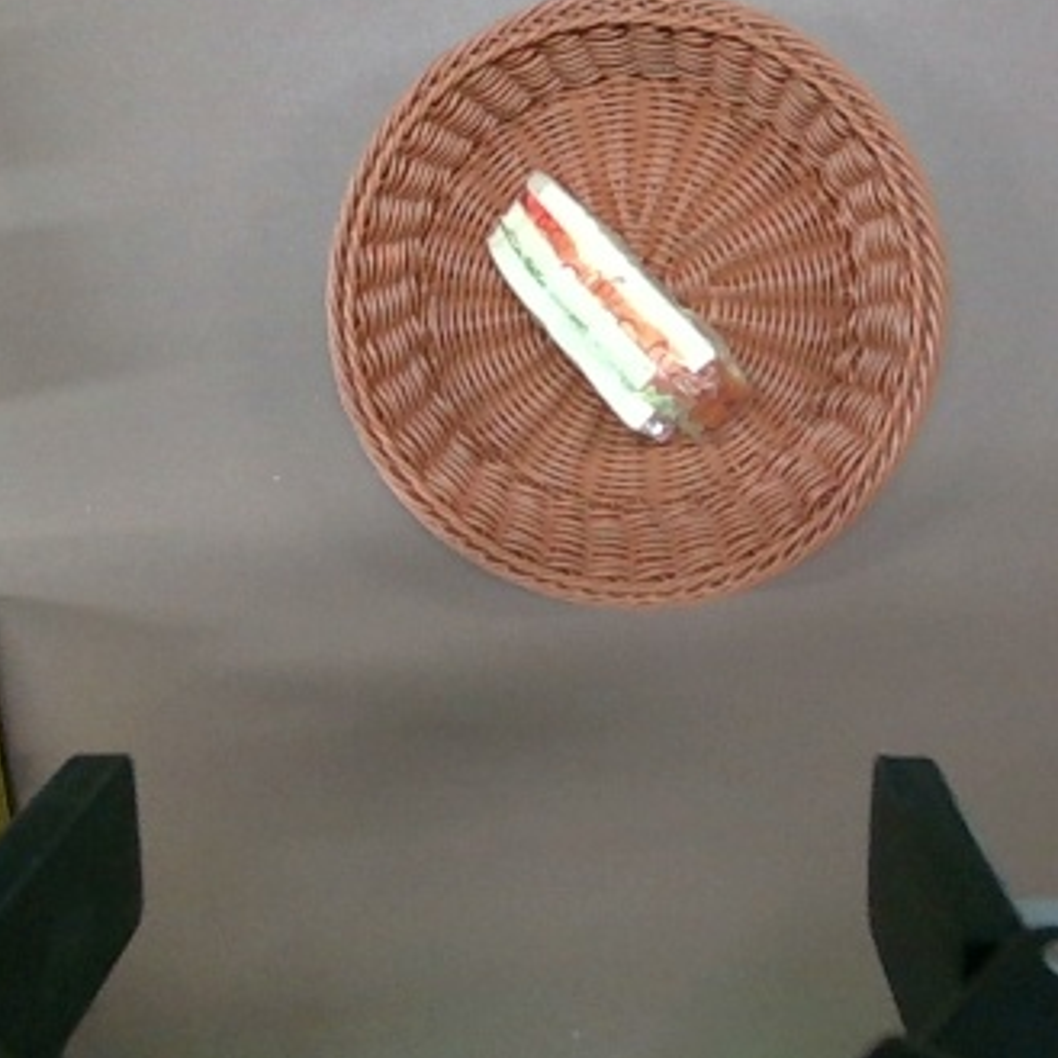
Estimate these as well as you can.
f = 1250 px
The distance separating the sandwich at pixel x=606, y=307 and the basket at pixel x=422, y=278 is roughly 11.6 cm.
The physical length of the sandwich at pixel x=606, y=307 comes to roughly 14.3 cm.
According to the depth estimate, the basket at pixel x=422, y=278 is 63.3 cm from the camera.
